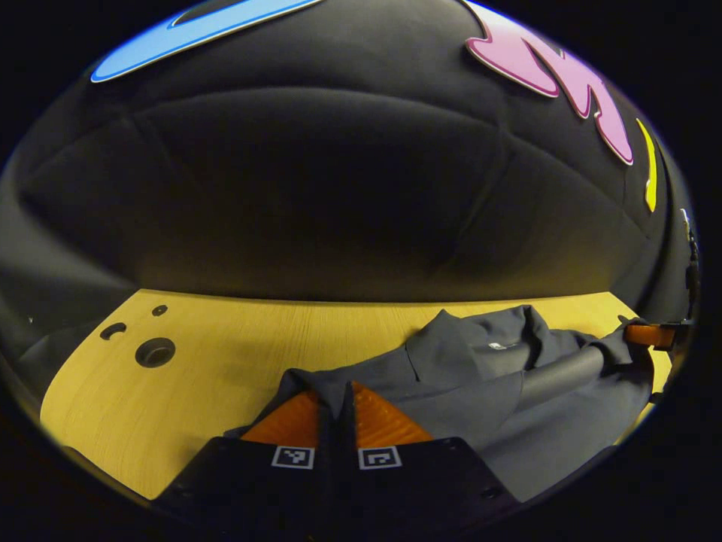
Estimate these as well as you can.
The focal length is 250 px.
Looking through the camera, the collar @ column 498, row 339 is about 10 inches away.
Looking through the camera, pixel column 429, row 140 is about 6 inches away.
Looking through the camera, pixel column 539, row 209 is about 8 inches away.
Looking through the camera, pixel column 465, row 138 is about 6 inches away.
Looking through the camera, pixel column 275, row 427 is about 3 inches away.
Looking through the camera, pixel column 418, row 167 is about 7 inches away.
